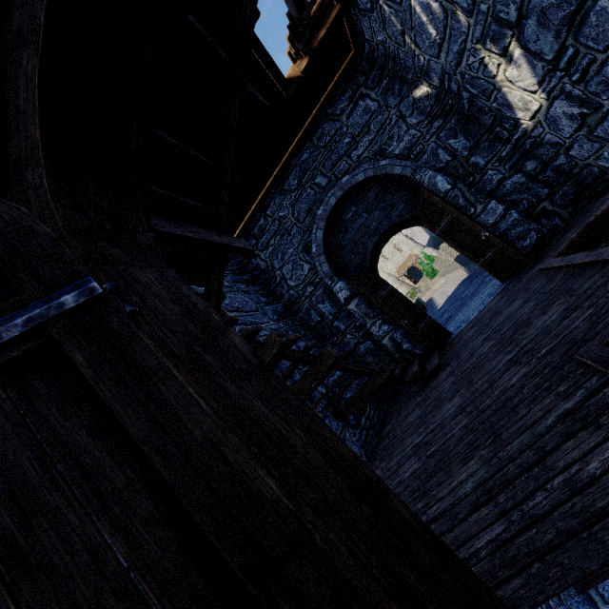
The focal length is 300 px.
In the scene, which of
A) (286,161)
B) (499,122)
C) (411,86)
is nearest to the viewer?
(499,122)

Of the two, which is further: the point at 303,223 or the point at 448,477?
the point at 303,223

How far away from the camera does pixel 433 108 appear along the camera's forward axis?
6602 millimetres

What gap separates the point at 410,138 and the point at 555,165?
2.82 m

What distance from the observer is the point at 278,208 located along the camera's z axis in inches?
320

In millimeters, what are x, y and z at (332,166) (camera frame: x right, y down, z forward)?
(695, -3404, 7539)

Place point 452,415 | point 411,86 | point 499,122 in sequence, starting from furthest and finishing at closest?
point 411,86, point 499,122, point 452,415

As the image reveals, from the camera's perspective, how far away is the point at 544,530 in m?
1.51

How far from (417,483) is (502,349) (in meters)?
1.97

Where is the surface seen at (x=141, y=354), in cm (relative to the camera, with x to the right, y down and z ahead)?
(-36, 11, 67)

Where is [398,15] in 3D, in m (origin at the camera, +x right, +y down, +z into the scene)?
(1.63, -5.02, 5.29)

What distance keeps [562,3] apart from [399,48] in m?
3.35

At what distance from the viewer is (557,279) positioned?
4059 mm

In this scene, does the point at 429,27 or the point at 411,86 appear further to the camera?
the point at 411,86

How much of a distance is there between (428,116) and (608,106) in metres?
3.28

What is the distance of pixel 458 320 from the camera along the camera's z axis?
796cm

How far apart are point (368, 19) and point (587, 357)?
7.05 m

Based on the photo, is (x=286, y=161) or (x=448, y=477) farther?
(x=286, y=161)

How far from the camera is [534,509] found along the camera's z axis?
65.0 inches

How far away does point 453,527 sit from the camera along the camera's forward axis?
2.09 m

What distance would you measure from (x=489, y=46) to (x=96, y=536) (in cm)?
664

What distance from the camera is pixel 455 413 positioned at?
3523 millimetres

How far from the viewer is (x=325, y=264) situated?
25.1ft
